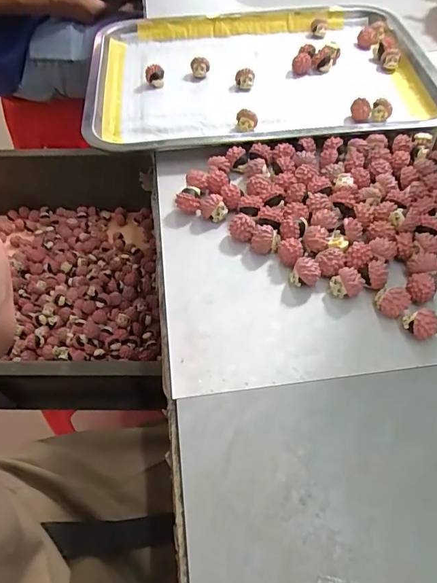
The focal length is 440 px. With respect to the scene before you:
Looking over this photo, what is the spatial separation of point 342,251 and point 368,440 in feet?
0.440

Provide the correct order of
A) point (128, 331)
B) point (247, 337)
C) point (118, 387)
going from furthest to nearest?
point (128, 331) → point (118, 387) → point (247, 337)

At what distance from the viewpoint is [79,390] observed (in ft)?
1.800

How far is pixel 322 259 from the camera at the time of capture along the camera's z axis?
311 millimetres

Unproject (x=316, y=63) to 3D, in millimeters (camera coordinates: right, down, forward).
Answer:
(109, -252, 506)

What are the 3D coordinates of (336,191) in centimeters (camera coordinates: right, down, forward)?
(9.5, -7.9, 35.4)

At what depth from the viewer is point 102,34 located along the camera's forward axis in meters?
0.540

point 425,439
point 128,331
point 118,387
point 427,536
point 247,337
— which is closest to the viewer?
point 427,536

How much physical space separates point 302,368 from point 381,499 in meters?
0.087

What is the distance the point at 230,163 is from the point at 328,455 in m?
0.258

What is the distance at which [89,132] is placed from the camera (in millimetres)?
416

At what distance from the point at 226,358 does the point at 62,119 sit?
93.5cm

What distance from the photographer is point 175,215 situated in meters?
0.368

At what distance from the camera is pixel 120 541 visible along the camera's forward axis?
1.135ft

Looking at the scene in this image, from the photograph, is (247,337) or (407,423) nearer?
(407,423)

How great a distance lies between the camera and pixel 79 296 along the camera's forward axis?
0.648m

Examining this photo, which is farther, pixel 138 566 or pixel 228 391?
pixel 138 566

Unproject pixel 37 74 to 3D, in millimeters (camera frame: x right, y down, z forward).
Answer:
(-366, -436, 935)

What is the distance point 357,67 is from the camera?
20.59 inches

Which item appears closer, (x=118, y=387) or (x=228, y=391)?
(x=228, y=391)

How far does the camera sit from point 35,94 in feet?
3.254

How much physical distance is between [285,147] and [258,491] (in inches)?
11.30

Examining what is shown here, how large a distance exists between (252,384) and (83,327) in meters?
0.400
